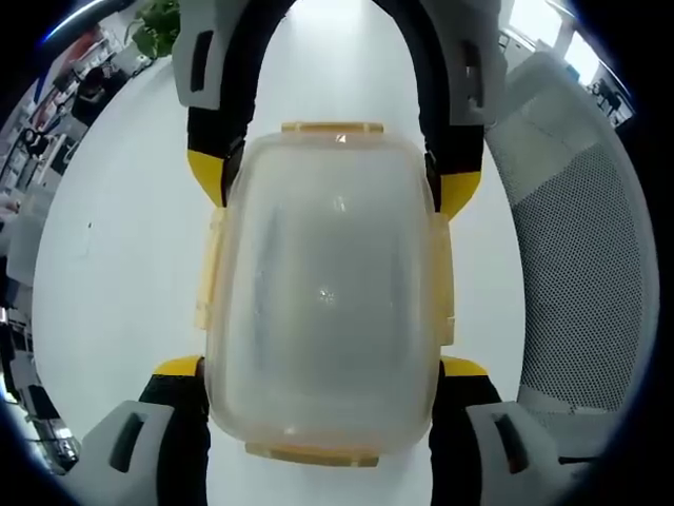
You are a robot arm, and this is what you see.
Depth of the spot at pixel 151,304 from the viewer? Tell me briefly.
The camera is 16.7 centimetres from the spot at pixel 151,304.
Depth of the spot at pixel 160,174 from the viewer? Tell me briefly.
The camera is 21.3 centimetres from the spot at pixel 160,174.
Depth of the spot at pixel 506,146 from the viewer? Tell me briefly.
The camera is 20.1 centimetres from the spot at pixel 506,146.
Depth of the spot at pixel 475,241 from the viewer? Tell me briefly.
The camera is 16.8 centimetres from the spot at pixel 475,241.
Depth of the spot at pixel 278,65 from the viewer? Tell me briefly.
The camera is 26.7 centimetres from the spot at pixel 278,65.
Depth of the spot at pixel 272,82 from the viewer? Tell me briefly.
The camera is 24.9 centimetres from the spot at pixel 272,82.
